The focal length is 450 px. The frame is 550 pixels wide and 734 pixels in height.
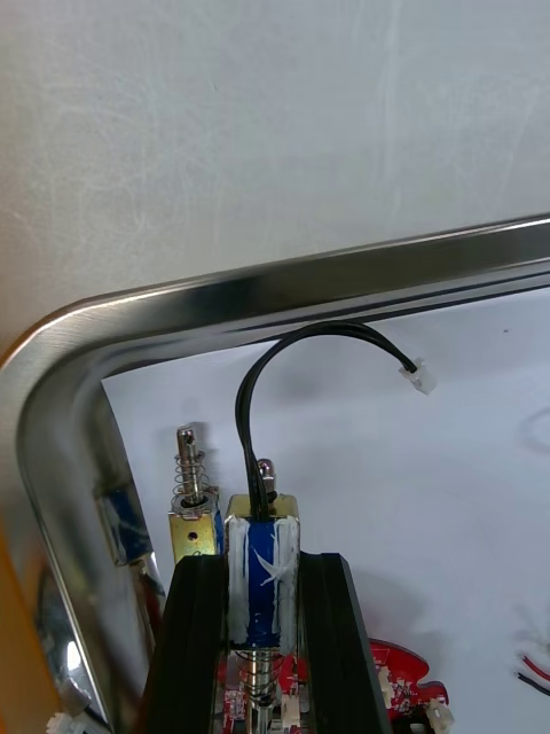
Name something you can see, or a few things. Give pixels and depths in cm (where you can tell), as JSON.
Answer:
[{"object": "looping black lead", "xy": [244, 397]}, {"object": "metal tray", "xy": [230, 301], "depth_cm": 10.4}]

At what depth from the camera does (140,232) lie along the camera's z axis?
12.7 cm

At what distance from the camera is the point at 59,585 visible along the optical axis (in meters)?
0.12

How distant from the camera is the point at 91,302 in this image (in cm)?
10.1

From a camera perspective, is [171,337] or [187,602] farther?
[171,337]

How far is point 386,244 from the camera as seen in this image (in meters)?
0.11

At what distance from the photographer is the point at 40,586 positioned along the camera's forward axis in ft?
0.38

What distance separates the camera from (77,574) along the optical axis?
121 millimetres

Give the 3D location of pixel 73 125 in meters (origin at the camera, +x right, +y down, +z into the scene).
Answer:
(-0.051, -0.062, 0.119)

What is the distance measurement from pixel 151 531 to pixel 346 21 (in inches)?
6.35

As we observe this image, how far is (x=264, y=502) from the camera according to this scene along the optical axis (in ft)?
0.32

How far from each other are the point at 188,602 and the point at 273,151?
114mm

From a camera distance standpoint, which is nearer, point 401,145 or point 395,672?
point 401,145

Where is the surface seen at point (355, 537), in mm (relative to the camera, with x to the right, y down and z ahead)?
(31, 62, 154)

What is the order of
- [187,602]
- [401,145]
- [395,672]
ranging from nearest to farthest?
[187,602]
[401,145]
[395,672]

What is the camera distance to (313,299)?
106mm

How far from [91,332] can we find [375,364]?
84 mm

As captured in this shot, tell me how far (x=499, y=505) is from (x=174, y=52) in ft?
0.58
